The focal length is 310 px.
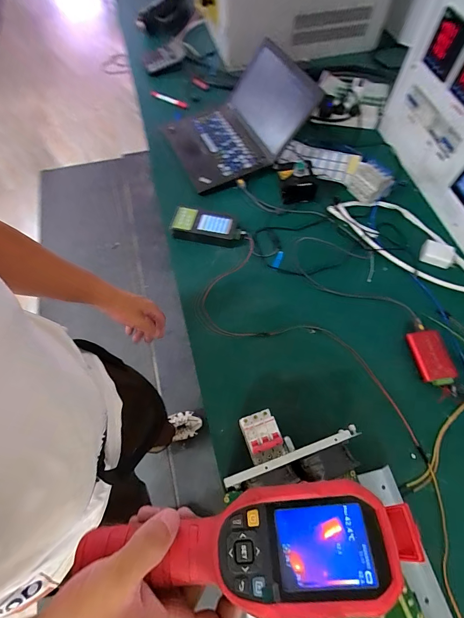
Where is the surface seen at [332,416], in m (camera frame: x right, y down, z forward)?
(0.183, 0.198, 0.560)

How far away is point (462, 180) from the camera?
0.69m

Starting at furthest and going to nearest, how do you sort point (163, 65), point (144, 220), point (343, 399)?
1. point (144, 220)
2. point (163, 65)
3. point (343, 399)

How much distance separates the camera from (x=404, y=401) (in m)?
0.57

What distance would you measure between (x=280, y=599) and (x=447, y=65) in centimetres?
98.5

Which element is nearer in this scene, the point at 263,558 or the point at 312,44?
the point at 263,558

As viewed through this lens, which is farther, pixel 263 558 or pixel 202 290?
pixel 202 290

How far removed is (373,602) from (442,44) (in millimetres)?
978

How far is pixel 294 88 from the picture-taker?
82.7 centimetres

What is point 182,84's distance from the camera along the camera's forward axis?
101.8 cm

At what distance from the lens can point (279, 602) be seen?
191 mm

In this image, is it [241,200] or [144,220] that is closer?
[241,200]

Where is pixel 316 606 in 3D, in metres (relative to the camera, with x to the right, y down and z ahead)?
(0.053, 0.185, 0.187)

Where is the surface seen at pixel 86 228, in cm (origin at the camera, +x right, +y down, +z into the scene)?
(-84.4, -46.5, 182.9)

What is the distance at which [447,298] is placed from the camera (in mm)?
660

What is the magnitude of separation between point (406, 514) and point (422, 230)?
710 millimetres

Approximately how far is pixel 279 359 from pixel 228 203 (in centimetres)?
41.9

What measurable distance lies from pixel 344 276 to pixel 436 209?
0.31 m

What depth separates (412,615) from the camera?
380 millimetres

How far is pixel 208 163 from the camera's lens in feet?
2.85

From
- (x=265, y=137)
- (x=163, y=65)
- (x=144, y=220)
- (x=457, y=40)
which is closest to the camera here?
(x=457, y=40)

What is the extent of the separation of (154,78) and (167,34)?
0.600 feet

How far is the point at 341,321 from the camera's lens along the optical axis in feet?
2.11
